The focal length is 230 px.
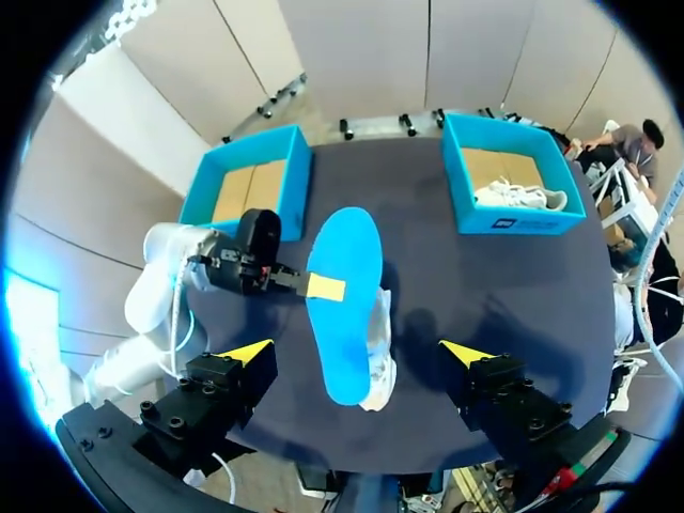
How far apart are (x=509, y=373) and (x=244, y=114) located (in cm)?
268.3

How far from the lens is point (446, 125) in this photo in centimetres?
47.9

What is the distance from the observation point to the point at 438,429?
41.3cm

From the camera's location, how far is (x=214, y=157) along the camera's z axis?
0.602m

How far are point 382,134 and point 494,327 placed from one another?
166.7 centimetres

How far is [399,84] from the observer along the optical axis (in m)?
1.202

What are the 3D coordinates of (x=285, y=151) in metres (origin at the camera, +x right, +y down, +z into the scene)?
(-0.224, -0.353, 0.625)

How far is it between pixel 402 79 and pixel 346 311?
1634mm

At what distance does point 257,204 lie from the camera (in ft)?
2.081

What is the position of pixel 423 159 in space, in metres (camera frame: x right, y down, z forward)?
(0.198, -0.305, 0.596)

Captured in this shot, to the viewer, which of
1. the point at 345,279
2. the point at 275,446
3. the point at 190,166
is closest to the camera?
the point at 345,279

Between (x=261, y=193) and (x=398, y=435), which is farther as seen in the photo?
(x=261, y=193)

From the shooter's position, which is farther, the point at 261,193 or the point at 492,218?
the point at 261,193

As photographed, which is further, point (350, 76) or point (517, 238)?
point (350, 76)

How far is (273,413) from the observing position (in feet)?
1.569

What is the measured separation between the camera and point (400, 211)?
22.24 inches

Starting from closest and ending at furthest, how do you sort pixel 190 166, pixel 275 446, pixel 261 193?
pixel 275 446, pixel 261 193, pixel 190 166

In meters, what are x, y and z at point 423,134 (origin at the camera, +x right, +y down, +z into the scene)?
(0.540, -1.039, 1.547)

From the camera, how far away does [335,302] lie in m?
0.249

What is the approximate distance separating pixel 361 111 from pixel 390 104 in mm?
238

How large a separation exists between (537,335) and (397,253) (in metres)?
0.445

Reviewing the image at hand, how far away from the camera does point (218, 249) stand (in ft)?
0.824

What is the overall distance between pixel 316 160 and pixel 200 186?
0.403 metres
